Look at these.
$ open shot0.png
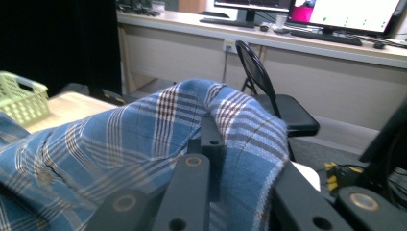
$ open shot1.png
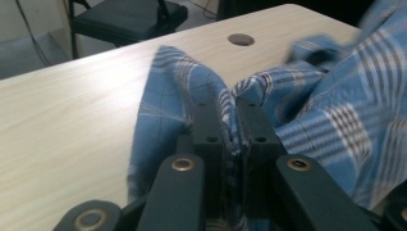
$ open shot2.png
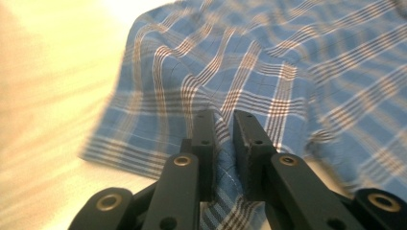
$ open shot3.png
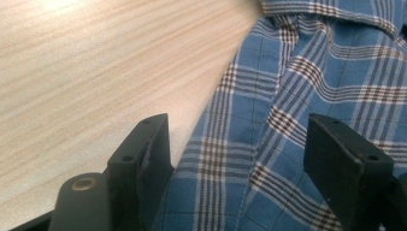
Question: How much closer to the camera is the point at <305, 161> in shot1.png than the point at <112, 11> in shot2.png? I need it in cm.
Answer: 16

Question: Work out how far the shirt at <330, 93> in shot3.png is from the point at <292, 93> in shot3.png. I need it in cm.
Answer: 3

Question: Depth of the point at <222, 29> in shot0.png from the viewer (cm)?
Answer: 141

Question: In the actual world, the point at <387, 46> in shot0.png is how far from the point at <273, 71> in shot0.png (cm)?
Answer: 66

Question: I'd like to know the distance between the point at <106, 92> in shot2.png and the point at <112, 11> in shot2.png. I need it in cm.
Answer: 12

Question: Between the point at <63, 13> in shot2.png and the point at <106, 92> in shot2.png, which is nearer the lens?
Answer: point at <106, 92> in shot2.png

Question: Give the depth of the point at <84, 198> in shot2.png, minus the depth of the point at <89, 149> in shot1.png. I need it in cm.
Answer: -16

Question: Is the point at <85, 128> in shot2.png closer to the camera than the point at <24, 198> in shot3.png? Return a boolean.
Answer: false

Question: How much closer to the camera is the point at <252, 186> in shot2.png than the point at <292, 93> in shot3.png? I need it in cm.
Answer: 5

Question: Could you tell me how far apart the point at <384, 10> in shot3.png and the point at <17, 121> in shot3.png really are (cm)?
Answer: 22

